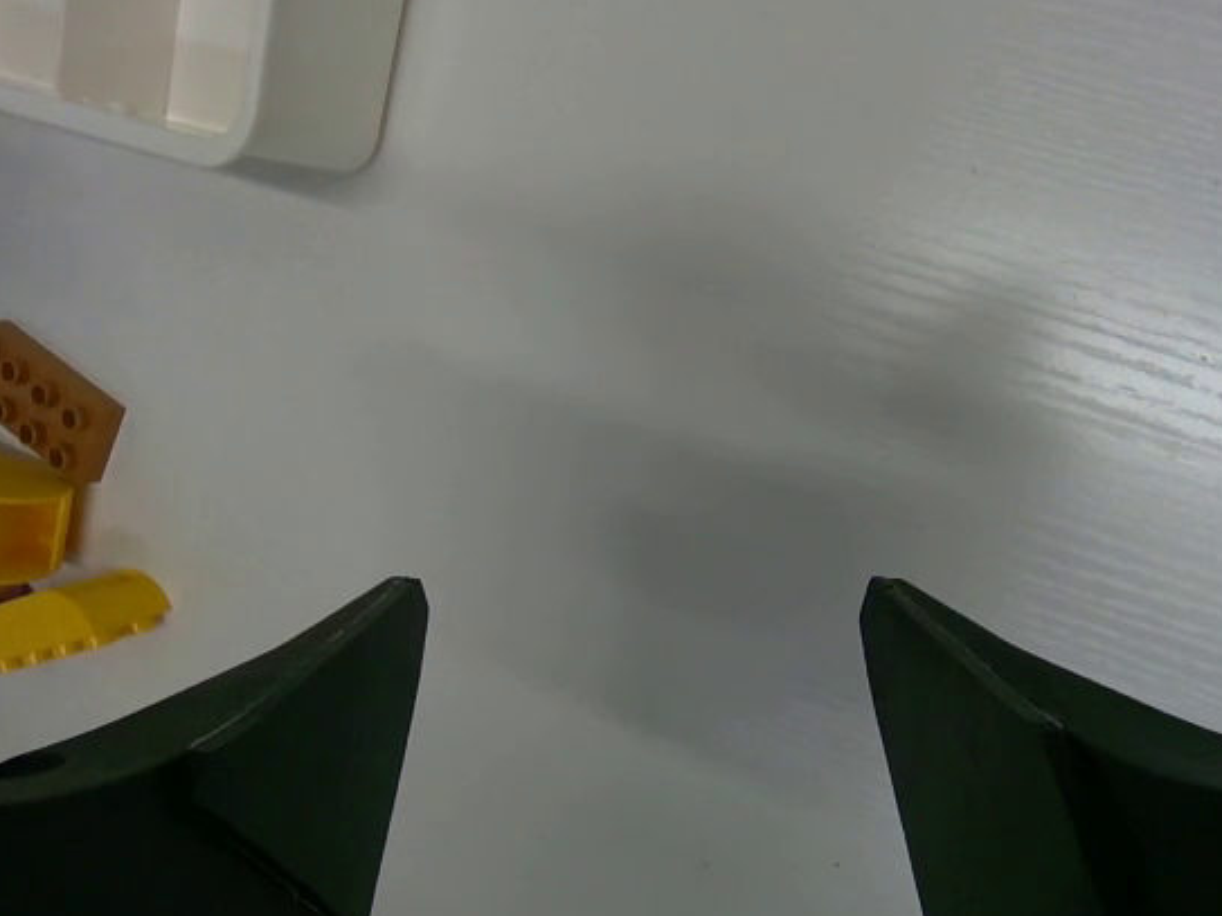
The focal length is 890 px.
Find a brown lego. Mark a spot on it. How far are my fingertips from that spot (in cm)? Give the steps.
Where the fingertips would meet: pixel (641, 601), depth: about 14.9 cm
Brown lego: pixel (19, 381), depth: about 31.3 cm
Ahead = object depth - fingertip depth = 31.3 - 14.9 = 16.4 cm
Right of the fingertips: about -22.5 cm
Down from the fingertips: about -5.4 cm
Distance = sqrt(ahead^2 + right^2 + down^2) = sqrt(16.4^2 + (-22.5)^2 + (-5.4)^2) = 28.4 cm
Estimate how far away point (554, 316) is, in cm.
25.2
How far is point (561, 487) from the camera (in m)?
0.258
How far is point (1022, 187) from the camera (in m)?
0.208
